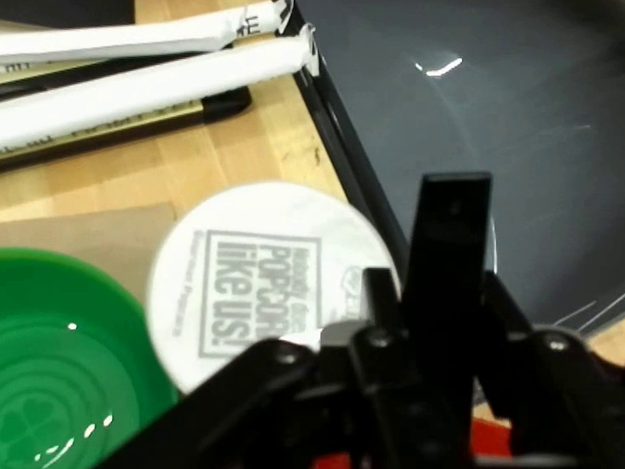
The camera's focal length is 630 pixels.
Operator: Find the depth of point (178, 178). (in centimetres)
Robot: That's 30.3 cm.
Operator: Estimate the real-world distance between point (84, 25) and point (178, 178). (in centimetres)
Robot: About 9.2 cm, straight-line.
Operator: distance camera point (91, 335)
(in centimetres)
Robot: 25.8 cm from the camera.
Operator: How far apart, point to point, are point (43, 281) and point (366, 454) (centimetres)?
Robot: Around 18.2 cm.
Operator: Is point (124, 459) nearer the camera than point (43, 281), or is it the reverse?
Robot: It looks like point (124, 459) is nearer.
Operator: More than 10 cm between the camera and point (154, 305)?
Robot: Yes
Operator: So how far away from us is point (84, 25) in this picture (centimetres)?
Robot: Somewhere near 31.4 cm.
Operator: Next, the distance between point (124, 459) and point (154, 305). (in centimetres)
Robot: Somewhere around 9.7 cm.
